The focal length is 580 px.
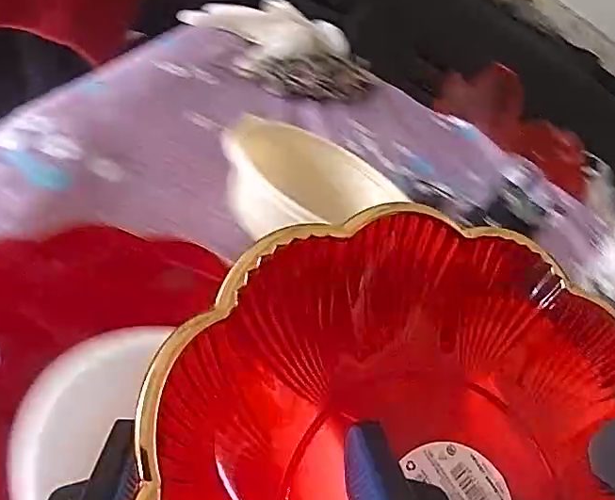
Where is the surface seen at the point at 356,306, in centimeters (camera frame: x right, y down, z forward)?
(1.3, 1.5, 15.6)

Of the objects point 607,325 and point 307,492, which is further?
point 607,325

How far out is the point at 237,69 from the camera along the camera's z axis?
0.566 m

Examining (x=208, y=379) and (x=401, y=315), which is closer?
(x=208, y=379)

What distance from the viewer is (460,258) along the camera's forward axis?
16.9 centimetres

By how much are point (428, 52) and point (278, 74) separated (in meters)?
1.008

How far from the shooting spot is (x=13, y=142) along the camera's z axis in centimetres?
32.6

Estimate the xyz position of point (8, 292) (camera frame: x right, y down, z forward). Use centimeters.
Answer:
(-12.1, 1.6, 21.2)

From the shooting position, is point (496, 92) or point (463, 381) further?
point (496, 92)

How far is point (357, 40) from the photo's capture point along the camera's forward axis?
144.4 cm

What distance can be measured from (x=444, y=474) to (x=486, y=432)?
0.069ft

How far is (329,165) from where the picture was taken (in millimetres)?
438

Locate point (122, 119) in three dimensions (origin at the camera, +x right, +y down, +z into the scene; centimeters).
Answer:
(-13.2, -9.6, 39.8)

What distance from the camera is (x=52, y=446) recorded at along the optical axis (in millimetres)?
171

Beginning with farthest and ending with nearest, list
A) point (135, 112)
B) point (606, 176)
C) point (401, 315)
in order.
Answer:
point (606, 176) > point (135, 112) > point (401, 315)

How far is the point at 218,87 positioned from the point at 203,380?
0.436 meters

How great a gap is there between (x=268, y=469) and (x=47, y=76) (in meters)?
0.906

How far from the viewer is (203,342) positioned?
122mm

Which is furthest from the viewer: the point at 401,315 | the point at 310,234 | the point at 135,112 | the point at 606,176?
the point at 606,176

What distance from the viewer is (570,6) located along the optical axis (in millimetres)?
1571

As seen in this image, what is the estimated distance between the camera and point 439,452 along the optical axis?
153 mm

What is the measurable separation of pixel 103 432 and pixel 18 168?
0.190 metres

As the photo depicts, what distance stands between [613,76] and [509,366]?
1775mm
